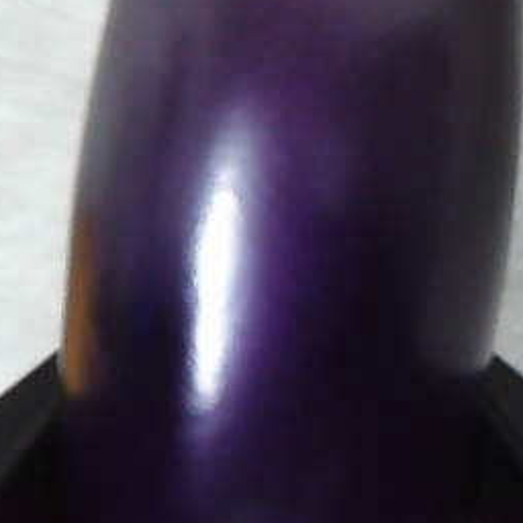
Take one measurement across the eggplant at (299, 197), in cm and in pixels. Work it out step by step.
Real size ~ 3.9 cm
Opposite edges: (79, 175), (508, 218)
Size in pixels = sqrt((508 - 79)**2 + (218 - 175)**2) = 431 px
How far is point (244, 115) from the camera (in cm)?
7.3
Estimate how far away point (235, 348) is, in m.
0.073
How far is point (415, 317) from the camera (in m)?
0.076
